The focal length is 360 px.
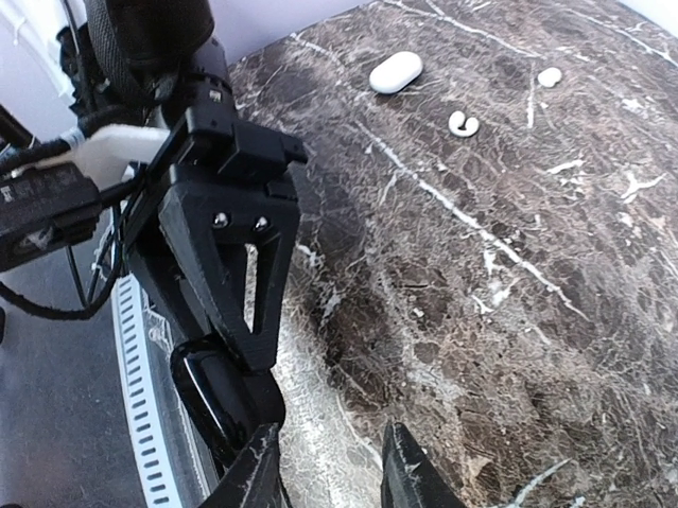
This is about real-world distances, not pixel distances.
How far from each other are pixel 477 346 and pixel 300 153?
168 mm

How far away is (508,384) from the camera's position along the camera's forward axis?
211 mm

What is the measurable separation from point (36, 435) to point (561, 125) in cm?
64.4

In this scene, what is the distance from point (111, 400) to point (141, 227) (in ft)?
0.751

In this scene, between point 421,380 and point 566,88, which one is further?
point 566,88

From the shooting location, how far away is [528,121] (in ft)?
0.992

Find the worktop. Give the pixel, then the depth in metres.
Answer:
[531,318], 0.226 metres

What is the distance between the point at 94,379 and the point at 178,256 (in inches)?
10.45

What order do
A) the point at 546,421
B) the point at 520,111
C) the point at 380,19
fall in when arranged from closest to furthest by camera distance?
the point at 546,421 → the point at 520,111 → the point at 380,19

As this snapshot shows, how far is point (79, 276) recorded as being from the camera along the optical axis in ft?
1.181

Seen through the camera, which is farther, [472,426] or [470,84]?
[470,84]

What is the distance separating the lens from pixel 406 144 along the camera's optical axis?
324 mm

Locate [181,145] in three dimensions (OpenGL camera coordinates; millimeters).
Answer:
(-65, 45, -137)

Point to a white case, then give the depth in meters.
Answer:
[396, 72], 0.351 meters

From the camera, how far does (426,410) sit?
0.715 feet

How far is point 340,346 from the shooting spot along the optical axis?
0.833 ft

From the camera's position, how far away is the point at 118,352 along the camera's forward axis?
29.7 cm

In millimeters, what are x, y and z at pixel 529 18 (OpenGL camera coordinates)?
(265, 324, -382)

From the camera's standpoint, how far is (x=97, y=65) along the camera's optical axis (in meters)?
0.175
